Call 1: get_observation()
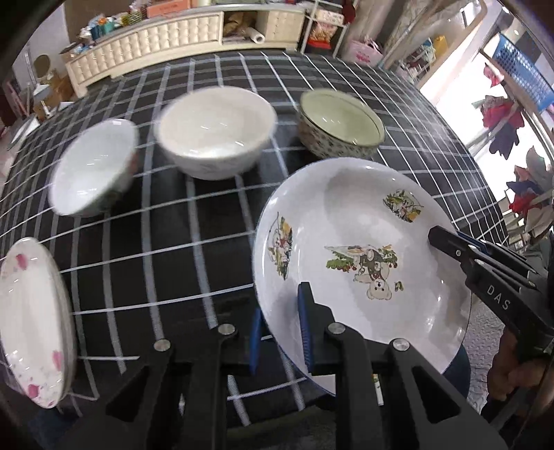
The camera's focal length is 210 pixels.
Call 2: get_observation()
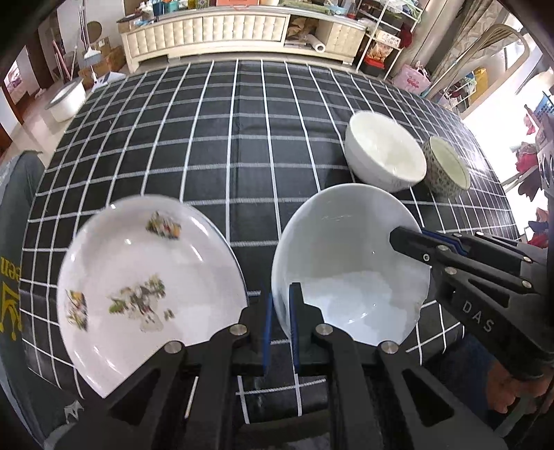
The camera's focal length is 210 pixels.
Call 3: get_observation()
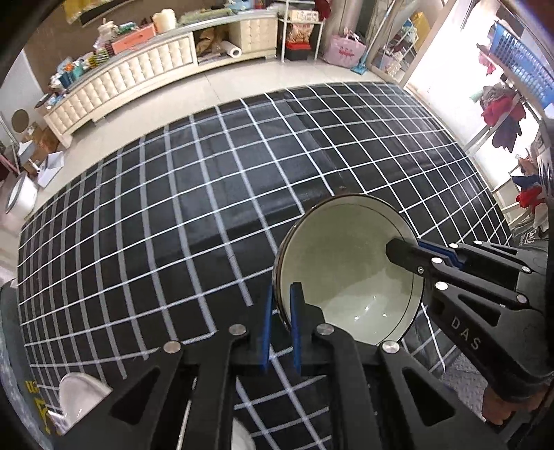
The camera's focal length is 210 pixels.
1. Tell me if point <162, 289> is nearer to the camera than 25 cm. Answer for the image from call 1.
yes
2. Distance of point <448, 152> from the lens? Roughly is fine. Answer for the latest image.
36 cm
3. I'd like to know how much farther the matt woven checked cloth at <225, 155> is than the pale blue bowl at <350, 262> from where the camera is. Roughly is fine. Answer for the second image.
8 cm
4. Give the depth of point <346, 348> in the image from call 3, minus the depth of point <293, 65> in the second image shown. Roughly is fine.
-29 cm
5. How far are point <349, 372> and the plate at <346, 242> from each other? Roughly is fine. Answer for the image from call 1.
11 cm
